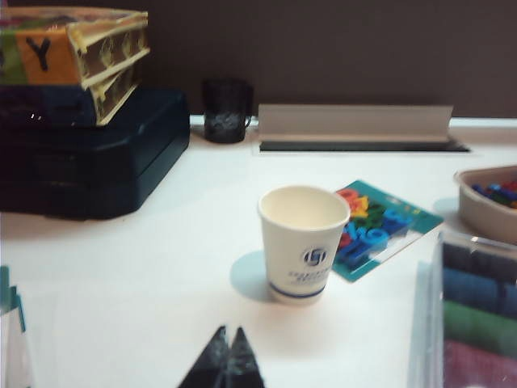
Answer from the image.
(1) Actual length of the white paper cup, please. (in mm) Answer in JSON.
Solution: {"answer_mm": 98}
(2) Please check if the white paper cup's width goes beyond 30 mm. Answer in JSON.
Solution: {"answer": true}
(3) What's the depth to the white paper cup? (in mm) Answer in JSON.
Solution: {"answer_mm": 276}
